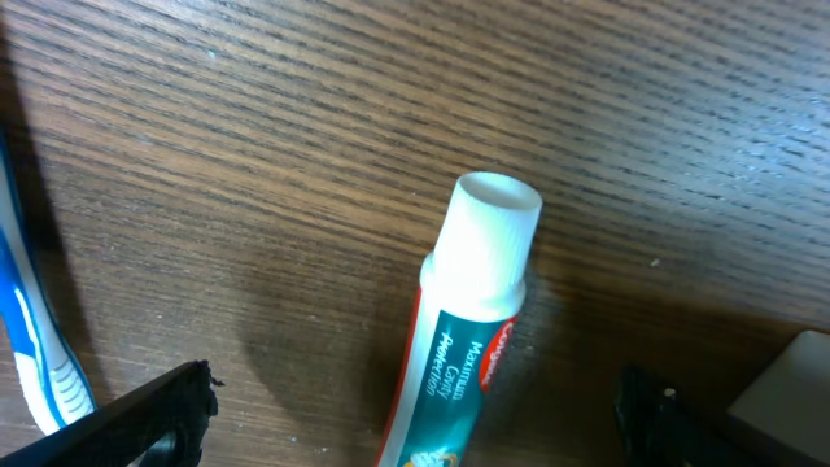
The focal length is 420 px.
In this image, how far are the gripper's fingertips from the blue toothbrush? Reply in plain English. About 9.3 centimeters from the blue toothbrush.
